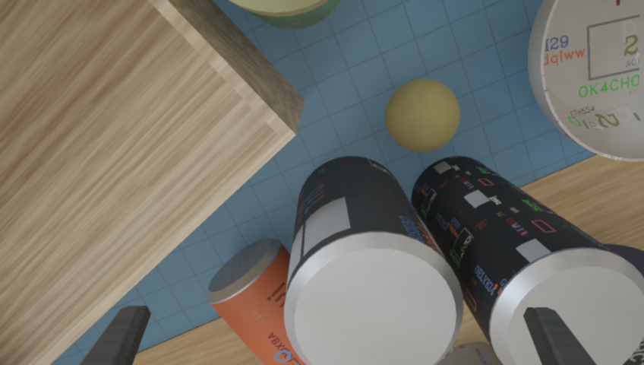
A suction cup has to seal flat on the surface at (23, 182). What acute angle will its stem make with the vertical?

0°

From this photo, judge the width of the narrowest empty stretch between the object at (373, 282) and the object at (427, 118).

0.017m

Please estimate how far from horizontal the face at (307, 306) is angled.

0°

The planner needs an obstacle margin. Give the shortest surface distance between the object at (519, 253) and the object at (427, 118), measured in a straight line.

0.012m

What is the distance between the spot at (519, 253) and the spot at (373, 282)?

0.050m

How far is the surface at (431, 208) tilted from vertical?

0°

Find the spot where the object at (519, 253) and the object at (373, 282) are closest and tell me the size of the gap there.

0.004m

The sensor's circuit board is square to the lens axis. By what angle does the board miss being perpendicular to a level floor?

73°

